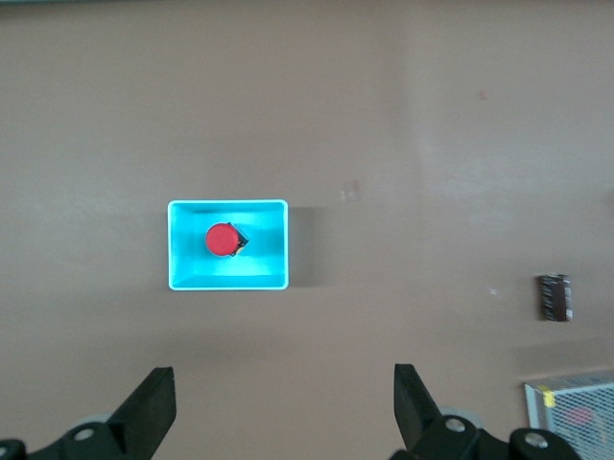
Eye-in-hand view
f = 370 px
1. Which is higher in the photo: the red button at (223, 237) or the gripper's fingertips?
the red button at (223, 237)
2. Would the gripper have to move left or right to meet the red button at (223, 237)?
left
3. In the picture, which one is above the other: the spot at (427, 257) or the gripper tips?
the spot at (427, 257)
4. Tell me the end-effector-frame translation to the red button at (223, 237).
left 9.2 centimeters, up 3.5 centimeters, forward 27.7 centimeters
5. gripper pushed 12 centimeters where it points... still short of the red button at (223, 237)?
yes
